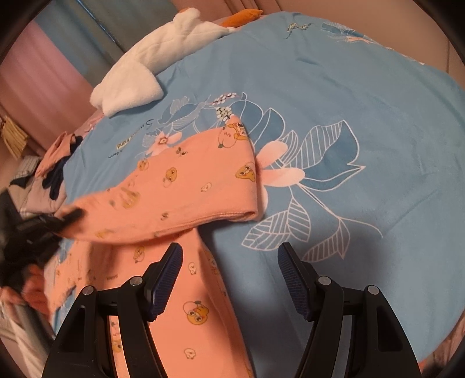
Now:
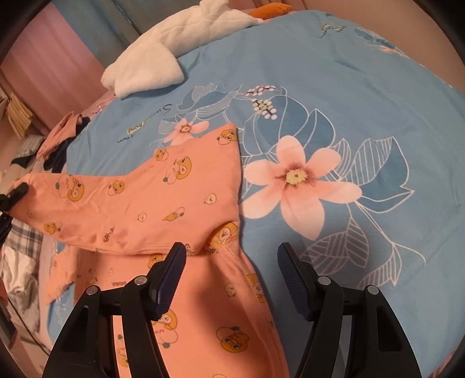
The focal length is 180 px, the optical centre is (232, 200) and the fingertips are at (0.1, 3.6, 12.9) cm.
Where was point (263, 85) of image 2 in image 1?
[226, 94]
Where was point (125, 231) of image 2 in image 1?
[117, 233]
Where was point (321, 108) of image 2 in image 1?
[275, 106]
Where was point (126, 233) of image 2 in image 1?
[118, 235]
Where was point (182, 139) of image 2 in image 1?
[160, 150]
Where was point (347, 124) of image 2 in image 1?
[298, 117]
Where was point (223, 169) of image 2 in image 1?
[189, 172]
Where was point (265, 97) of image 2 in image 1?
[226, 104]
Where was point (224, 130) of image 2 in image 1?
[193, 138]
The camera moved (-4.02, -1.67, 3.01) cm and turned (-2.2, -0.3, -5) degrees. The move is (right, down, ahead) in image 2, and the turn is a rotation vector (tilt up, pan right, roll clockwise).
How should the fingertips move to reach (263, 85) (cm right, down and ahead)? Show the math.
Same point in image 1: (226, 94)
Lens distortion: too large to triangulate
Depth ≈ 24.4 cm
Right of the camera ≈ 5.1 cm
Down from the camera ≈ -18.4 cm
From the fingertips = (right, down, depth) - fingertips = (5.1, -18.4, 24.4) - (0.1, 3.6, 12.9) = (5.0, -22.0, 11.5) cm
Between the fingers? no
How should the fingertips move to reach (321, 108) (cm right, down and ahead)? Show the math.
Same point in image 1: (275, 106)
Lens distortion: too large to triangulate
Depth ≈ 18.7 cm
Right of the camera ≈ 11.3 cm
Down from the camera ≈ -11.6 cm
From the fingertips = (right, down, depth) - fingertips = (11.3, -11.6, 18.7) - (0.1, 3.6, 12.9) = (11.2, -15.2, 5.8) cm
Between the fingers? no
